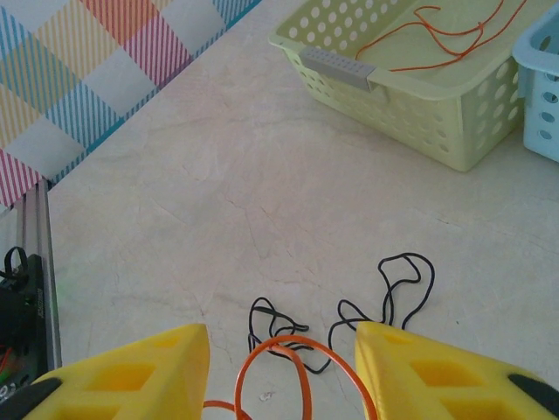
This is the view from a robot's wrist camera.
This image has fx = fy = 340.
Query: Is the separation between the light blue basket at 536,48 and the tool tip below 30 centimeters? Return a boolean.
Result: true
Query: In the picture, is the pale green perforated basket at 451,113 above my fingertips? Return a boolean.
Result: true
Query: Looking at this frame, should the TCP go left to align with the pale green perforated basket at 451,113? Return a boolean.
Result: false
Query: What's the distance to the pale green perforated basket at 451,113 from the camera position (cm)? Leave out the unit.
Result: 19.7
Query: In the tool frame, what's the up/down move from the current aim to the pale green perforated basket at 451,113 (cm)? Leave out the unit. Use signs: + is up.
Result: +3.6
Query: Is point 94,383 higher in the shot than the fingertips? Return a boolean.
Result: false
